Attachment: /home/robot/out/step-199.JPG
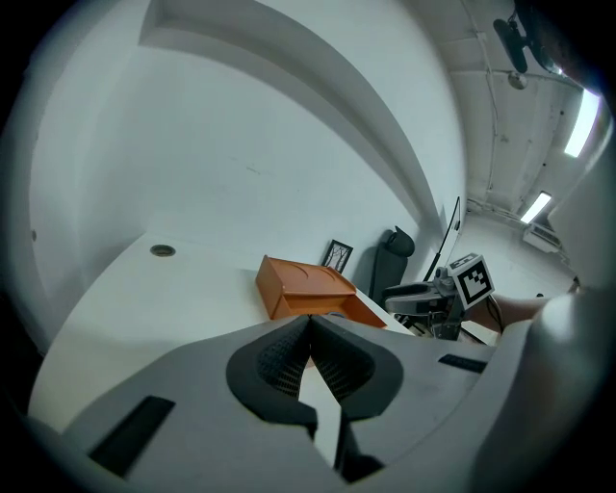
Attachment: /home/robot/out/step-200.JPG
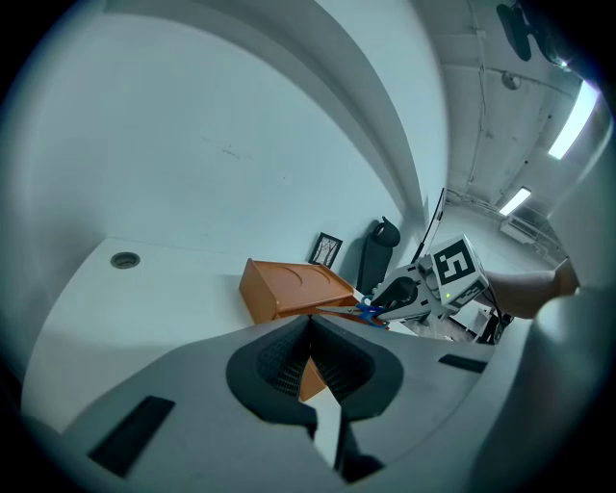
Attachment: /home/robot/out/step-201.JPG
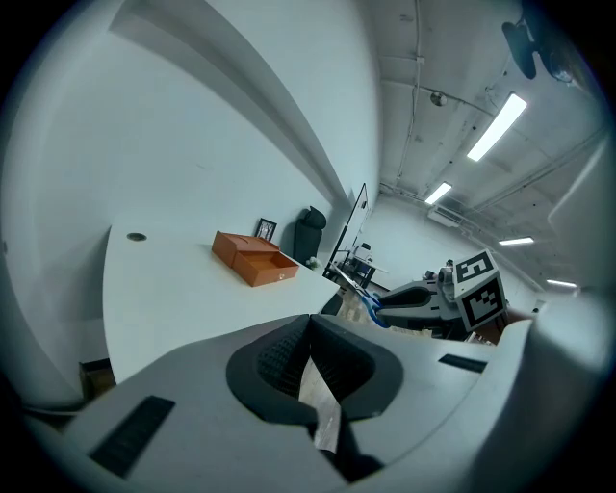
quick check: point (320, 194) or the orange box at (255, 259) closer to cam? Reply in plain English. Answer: The orange box at (255, 259) sits closer.
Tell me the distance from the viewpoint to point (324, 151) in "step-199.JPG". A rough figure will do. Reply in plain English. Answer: It's 0.54m away.
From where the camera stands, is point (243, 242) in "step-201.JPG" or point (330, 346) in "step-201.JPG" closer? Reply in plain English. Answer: It's point (330, 346) in "step-201.JPG".
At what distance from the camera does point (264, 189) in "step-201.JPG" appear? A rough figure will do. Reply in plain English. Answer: About 0.86m from the camera.
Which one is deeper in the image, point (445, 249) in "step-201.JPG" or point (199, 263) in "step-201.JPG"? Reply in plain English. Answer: Point (445, 249) in "step-201.JPG", I'd say.
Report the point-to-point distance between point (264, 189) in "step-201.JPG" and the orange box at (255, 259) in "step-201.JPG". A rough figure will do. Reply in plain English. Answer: Close to 0.50m.
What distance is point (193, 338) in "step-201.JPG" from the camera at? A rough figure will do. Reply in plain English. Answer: 0.19m from the camera.
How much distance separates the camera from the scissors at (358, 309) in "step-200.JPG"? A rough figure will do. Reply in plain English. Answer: About 0.26m from the camera.
